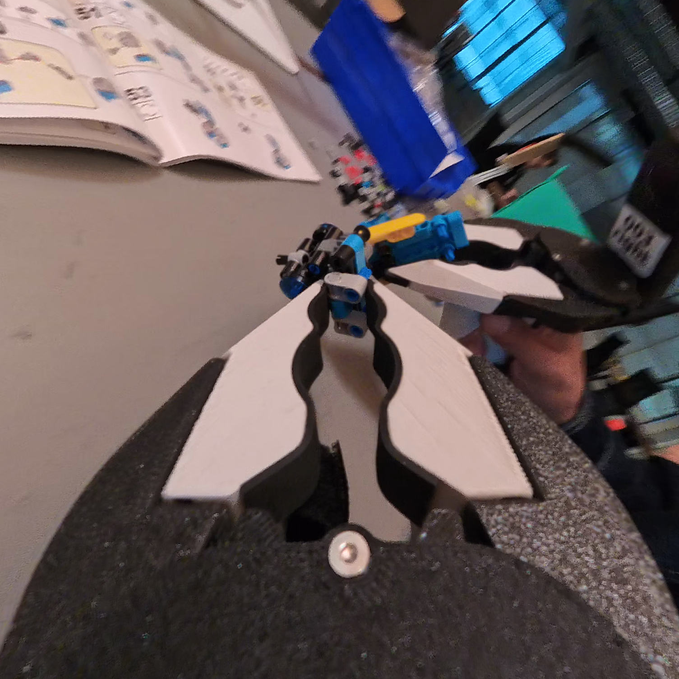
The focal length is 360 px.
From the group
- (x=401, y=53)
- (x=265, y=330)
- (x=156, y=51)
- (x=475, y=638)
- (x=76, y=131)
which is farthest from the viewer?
(x=401, y=53)

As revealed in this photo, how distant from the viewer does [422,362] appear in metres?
0.092

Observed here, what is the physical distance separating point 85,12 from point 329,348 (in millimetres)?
241

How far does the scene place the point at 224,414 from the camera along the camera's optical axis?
8.0 centimetres

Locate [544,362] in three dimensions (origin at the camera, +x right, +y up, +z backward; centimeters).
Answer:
(14.1, -1.4, -24.5)

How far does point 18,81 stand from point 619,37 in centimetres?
686.6

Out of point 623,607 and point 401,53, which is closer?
point 623,607

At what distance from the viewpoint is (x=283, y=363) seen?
93 mm

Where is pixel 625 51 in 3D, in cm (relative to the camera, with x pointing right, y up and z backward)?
(375.3, 378.8, -436.5)

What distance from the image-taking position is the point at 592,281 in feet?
0.693

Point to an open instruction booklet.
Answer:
(61, 73)

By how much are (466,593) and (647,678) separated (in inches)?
0.79

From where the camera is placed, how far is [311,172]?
0.346 metres

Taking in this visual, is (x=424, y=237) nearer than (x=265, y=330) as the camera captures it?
No

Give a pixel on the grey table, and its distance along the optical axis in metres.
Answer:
(61, 307), 0.138 metres

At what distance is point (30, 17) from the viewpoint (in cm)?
15.2

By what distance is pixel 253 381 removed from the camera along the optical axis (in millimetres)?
88

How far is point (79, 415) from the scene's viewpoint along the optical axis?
0.422ft

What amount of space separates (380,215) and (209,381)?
403mm

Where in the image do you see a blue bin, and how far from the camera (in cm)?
[389, 105], 50.0 cm
